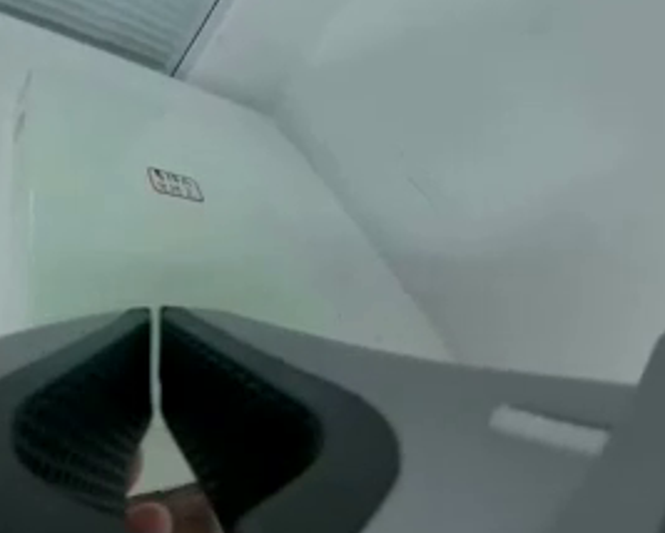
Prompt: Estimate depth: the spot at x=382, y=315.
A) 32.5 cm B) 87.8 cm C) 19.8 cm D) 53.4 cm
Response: D

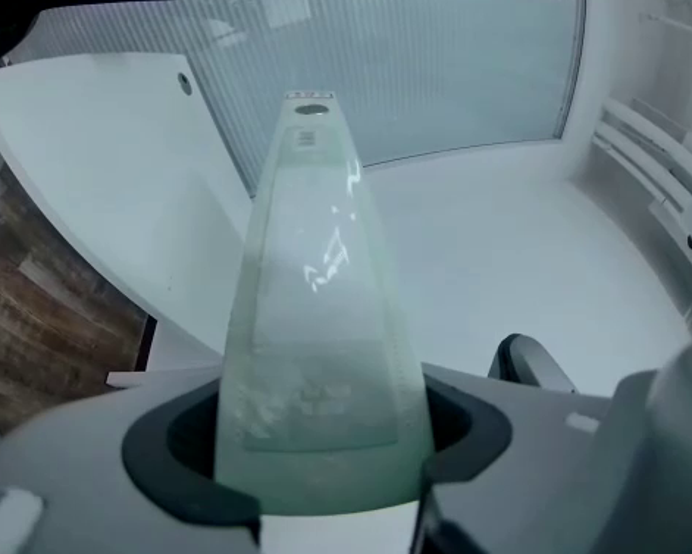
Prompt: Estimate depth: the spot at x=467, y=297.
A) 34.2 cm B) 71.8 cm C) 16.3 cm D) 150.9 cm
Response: B

